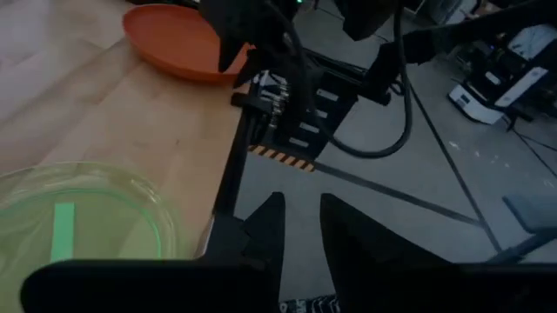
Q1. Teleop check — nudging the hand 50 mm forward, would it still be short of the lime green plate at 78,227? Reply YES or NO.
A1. YES.

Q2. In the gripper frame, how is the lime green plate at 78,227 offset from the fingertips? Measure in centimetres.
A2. Left 16.6 cm, then down 6.7 cm, then forward 8.7 cm.

